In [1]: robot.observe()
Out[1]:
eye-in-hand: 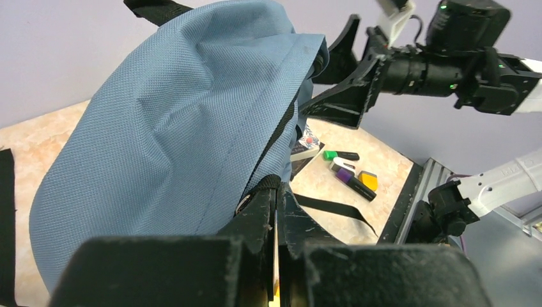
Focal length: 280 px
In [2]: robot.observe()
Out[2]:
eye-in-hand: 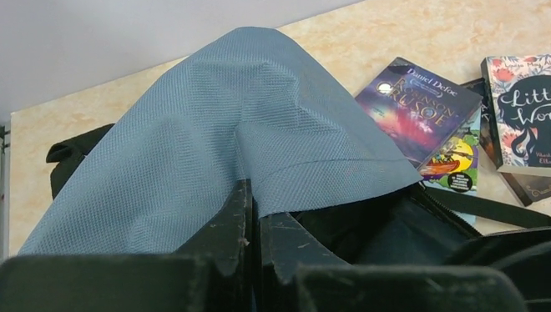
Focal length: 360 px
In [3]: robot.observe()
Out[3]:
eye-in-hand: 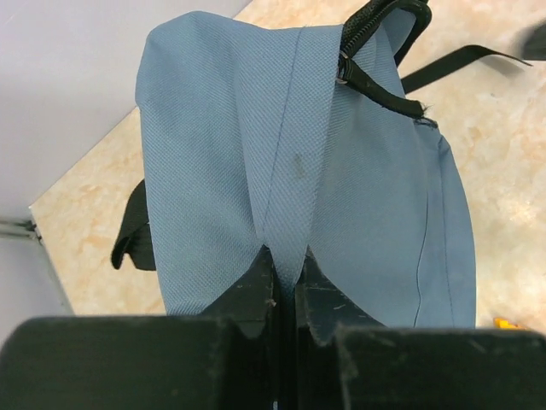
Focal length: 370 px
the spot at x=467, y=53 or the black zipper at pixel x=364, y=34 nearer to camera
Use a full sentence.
Between the spot at x=467, y=53 and the black zipper at pixel x=364, y=34, the one that comes first in depth is the black zipper at pixel x=364, y=34.

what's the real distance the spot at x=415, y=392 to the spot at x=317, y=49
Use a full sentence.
Between the spot at x=415, y=392 and the spot at x=317, y=49, the distance is 128mm.

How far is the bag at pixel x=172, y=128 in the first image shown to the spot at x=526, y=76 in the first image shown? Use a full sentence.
The distance from the bag at pixel x=172, y=128 in the first image shown to the spot at x=526, y=76 in the first image shown is 400mm.

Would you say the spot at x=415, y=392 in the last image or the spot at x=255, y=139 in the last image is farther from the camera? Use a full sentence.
When the spot at x=415, y=392 in the last image and the spot at x=255, y=139 in the last image are compared by camera distance, the farther is the spot at x=255, y=139 in the last image.

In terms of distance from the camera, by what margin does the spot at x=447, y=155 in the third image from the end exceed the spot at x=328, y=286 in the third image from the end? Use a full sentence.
The extra depth of the spot at x=447, y=155 in the third image from the end over the spot at x=328, y=286 in the third image from the end is 804mm.

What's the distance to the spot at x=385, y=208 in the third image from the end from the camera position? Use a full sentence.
The camera is separated from the spot at x=385, y=208 in the third image from the end by 671mm.

